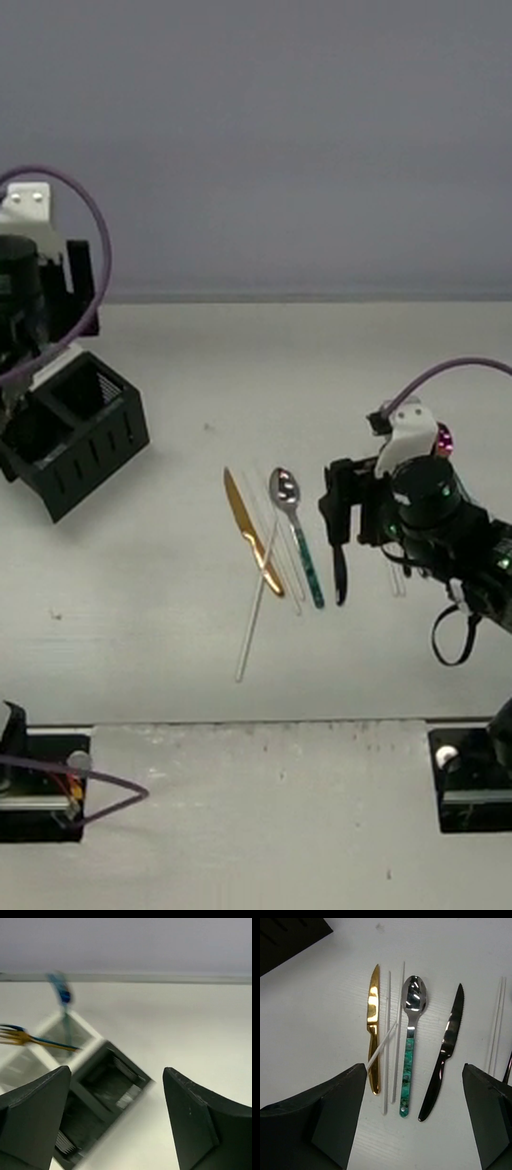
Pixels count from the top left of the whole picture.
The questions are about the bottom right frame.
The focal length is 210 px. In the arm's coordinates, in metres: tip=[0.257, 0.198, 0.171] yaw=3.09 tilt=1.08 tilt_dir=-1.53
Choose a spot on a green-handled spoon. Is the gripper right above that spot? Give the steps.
Green-handled spoon: pixel (410, 1035)
Going straight down, the gripper lands at: (434, 1078)
Offset right in the image ≈ -0.034 m
Offset up in the image ≈ 0.064 m
Image right, in the arm's axes = (cos(yaw), sin(yaw)) = (cos(3.09), sin(3.09)) = (-0.999, 0.052)
Image up, in the arm's axes = (-sin(yaw), cos(yaw)) = (-0.052, -0.999)
Move = offset right × image right + offset up × image up = -0.034 × (-0.999, 0.052) + 0.064 × (-0.052, -0.999) = (0.031, -0.066) m
New position = tip + move = (0.257, 0.198) + (0.031, -0.066) = (0.288, 0.132) m
Length of the move = √(0.031² + (-0.066)²) = 0.073 m
Lined up (within 0.02 m)? 0.073 ≥ 0.02, so no
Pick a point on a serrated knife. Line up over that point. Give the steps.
Serrated knife: pixel (447, 1050)
Going straight down, the gripper lands at: (434, 1078)
Offset right in the image ≈ 0.019 m
Offset up in the image ≈ 0.039 m
Image right, in the arm's axes = (cos(yaw), sin(yaw)) = (cos(3.09), sin(3.09)) = (-0.999, 0.052)
Image up, in the arm's axes = (-sin(yaw), cos(yaw)) = (-0.052, -0.999)
Move = offset right × image right + offset up × image up = 0.019 × (-0.999, 0.052) + 0.039 × (-0.052, -0.999) = (-0.021, -0.038) m
New position = tip + move = (0.257, 0.198) + (-0.021, -0.038) = (0.236, 0.160) m
Length of the move = √((-0.021)² + (-0.038)²) = 0.043 m
Lined up already (within 0.02 m)? 0.043 ≥ 0.02, so no
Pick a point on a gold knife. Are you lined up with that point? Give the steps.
Gold knife: pixel (372, 1028)
Going straight down, the gripper lands at: (434, 1078)
Offset right in the image ≈ -0.097 m
Offset up in the image ≈ 0.078 m
Image right, in the arm's axes = (cos(yaw), sin(yaw)) = (cos(3.09), sin(3.09)) = (-0.999, 0.052)
Image up, in the arm's axes = (-sin(yaw), cos(yaw)) = (-0.052, -0.999)
Move = offset right × image right + offset up × image up = -0.097 × (-0.999, 0.052) + 0.078 × (-0.052, -0.999) = (0.093, -0.083) m
New position = tip + move = (0.257, 0.198) + (0.093, -0.083) = (0.350, 0.115) m
Length of the move = √(0.093² + (-0.083)²) = 0.125 m
Lined up (within 0.02 m)? 0.125 ≥ 0.02, so no
